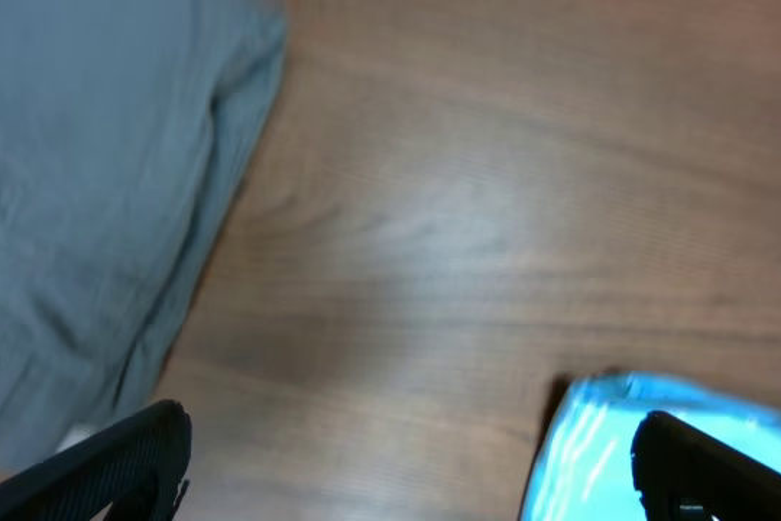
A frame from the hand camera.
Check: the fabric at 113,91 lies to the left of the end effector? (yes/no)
Yes
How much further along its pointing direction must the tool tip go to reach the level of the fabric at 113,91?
14.8 centimetres
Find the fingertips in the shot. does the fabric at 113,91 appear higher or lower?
Higher
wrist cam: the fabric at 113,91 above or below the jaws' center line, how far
Up by 4.9 centimetres
